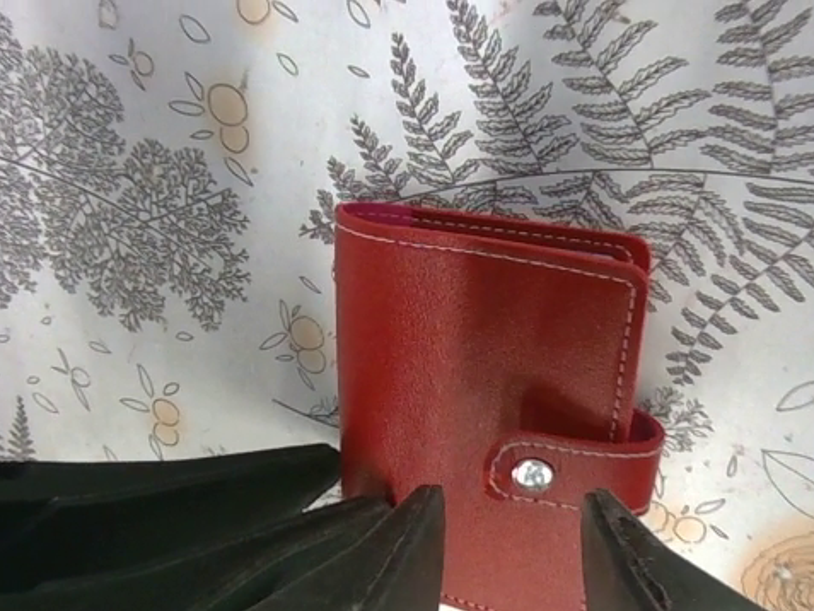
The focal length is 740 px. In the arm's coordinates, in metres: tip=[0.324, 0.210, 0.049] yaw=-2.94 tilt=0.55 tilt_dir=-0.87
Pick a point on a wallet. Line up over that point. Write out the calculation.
Wallet: at (490, 304)
Going straight down, the gripper lands at: (541, 455)
Offset right in the picture: about -0.011 m
Offset up in the picture: about 0.035 m
Picture right, in the arm's axes = (cos(yaw), sin(yaw)) = (cos(-2.94), sin(-2.94)) = (-0.980, -0.200)
Picture up, in the arm's axes = (-sin(yaw), cos(yaw)) = (0.200, -0.980)
Move = offset right * picture right + offset up * picture up = -0.011 * (-0.980, -0.200) + 0.035 * (0.200, -0.980) = (0.018, -0.032) m
Target = tip + move = (0.324, 0.210) + (0.018, -0.032) = (0.342, 0.178) m
Length of the move = sqrt(0.018^2 + (-0.032)^2) = 0.037 m
Lined up to begin with (within 0.02 m)? 0.037 >= 0.02, so no
